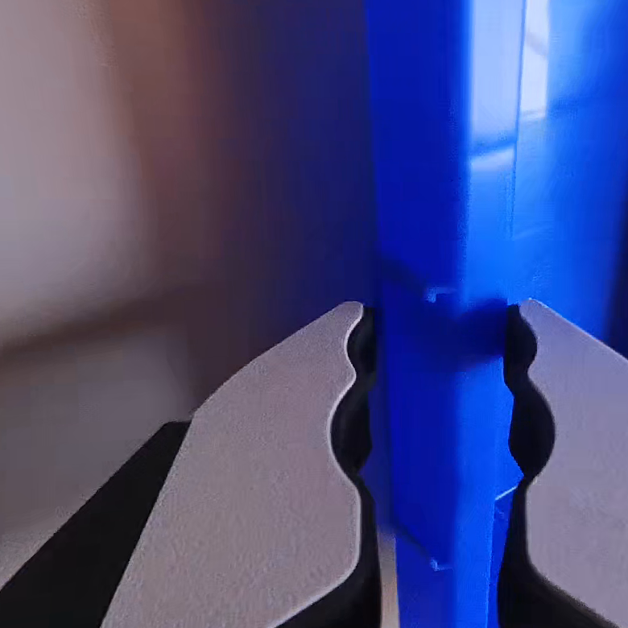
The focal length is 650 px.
If you measured straight from the spot at (134, 80) to the spot at (394, 401) with a ruler, what would you get? 8.1 cm
Which is further into the scene, the spot at (425, 602) or the spot at (600, 296)? The spot at (600, 296)
Less than 5.7 cm from the camera: is that where the spot at (134, 80) is? (Y/N) N
29 cm: is the blue bin near (549, 98) farther than that from the camera? (Y/N) N
Compare the spot at (394, 401) with the spot at (621, 477): which one is closer to the camera? The spot at (621, 477)
Report the point-to-point distance between the spot at (452, 385) and the blue bin near (549, 98). 9.2 cm
Camera distance of the spot at (452, 385)? 12.7 cm
Say the depth of the spot at (81, 448). 15.4 cm
